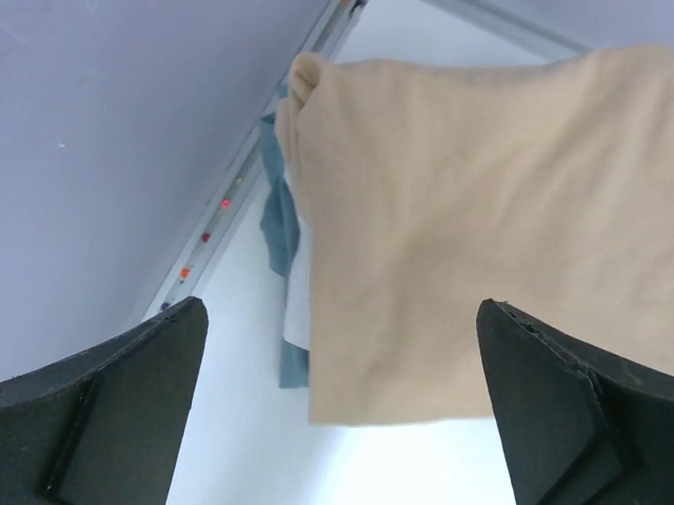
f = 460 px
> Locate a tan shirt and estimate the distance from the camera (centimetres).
column 501, row 233, 27 cm
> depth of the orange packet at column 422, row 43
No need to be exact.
There isn't an orange packet in this view.
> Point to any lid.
The camera can't see the lid from here.
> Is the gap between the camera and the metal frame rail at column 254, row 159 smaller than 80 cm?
yes
